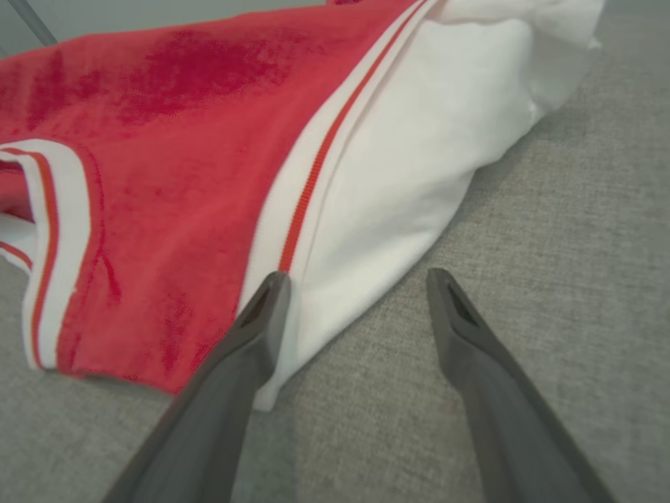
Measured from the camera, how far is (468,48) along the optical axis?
0.356 ft

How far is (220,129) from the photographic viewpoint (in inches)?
5.38

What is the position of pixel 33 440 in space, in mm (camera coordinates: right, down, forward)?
(-95, 60, 109)

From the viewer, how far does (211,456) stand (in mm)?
61

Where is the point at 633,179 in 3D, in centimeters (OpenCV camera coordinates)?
(9.3, -2.3, 10.6)

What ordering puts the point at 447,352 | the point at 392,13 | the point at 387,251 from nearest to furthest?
the point at 447,352
the point at 387,251
the point at 392,13

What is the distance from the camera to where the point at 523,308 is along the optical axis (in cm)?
9.1

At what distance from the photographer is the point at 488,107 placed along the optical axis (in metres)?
0.104

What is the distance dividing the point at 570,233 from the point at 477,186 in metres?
0.033

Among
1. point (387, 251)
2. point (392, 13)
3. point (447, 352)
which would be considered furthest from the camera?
point (392, 13)

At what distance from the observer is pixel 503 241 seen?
0.342 ft

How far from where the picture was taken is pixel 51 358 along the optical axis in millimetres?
114

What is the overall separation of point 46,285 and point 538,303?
153mm

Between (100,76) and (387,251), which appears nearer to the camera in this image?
(387,251)

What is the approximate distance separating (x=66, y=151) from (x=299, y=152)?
3.93 inches

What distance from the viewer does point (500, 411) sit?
6.4 centimetres

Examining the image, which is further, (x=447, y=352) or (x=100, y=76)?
(x=100, y=76)

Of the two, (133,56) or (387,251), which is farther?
(133,56)

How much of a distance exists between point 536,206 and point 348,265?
0.062 metres

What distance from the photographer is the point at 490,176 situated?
12.1cm

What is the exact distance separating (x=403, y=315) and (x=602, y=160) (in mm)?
86

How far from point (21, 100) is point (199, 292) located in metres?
0.139

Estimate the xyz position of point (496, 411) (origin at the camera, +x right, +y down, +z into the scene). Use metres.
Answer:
(0.030, 0.030, 0.064)
